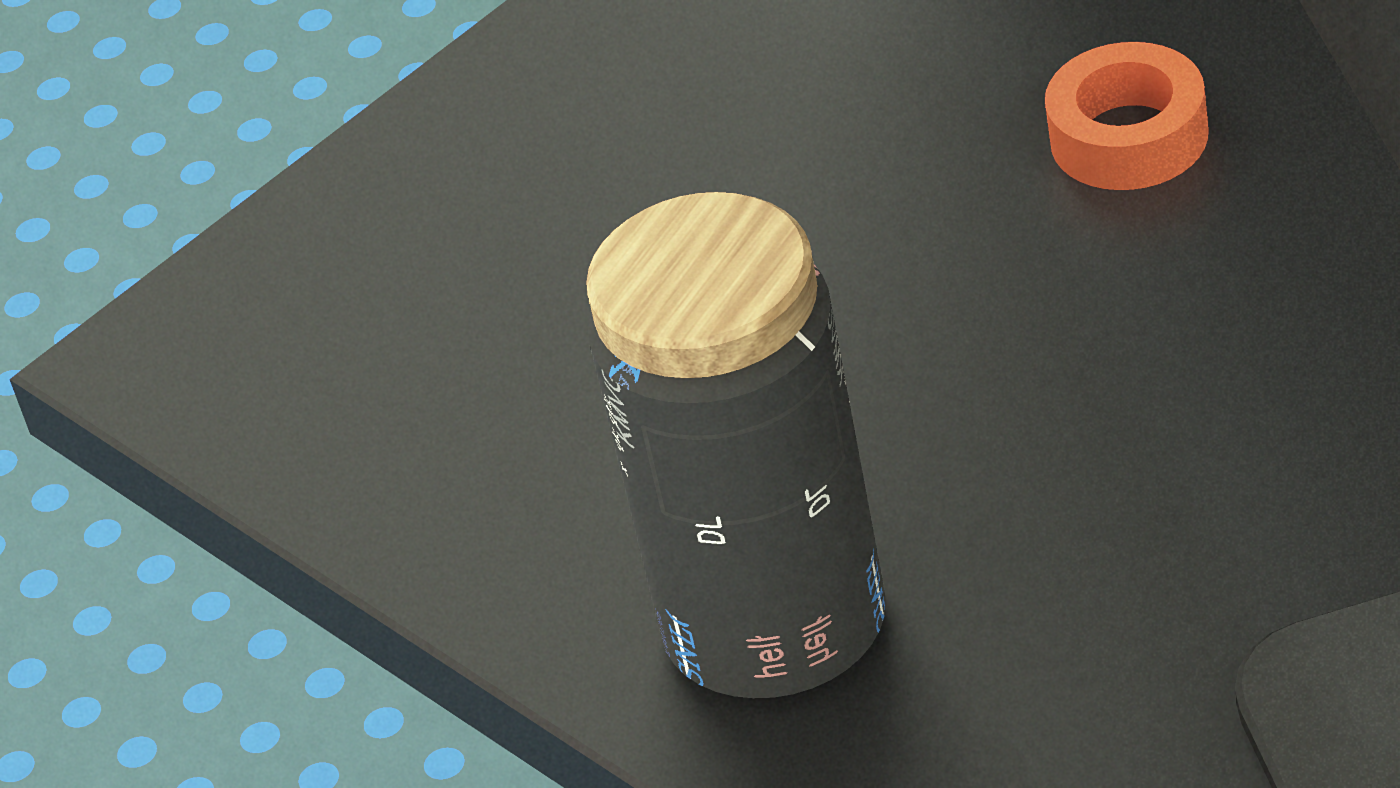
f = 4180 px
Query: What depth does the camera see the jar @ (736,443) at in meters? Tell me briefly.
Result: The jar @ (736,443) lies at roughly 1.15 meters from the camera.
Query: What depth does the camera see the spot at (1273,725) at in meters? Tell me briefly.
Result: The spot at (1273,725) lies at roughly 1.18 meters from the camera.
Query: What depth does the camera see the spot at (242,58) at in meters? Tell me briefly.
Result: The spot at (242,58) lies at roughly 3.00 meters from the camera.
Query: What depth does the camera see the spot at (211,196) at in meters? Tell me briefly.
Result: The spot at (211,196) lies at roughly 2.90 meters from the camera.
